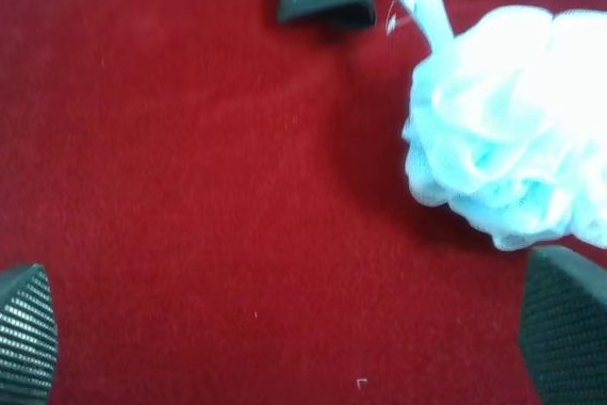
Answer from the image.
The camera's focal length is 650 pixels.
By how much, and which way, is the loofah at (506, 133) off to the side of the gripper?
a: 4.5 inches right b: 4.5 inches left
a
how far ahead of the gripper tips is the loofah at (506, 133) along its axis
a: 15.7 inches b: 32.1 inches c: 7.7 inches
c
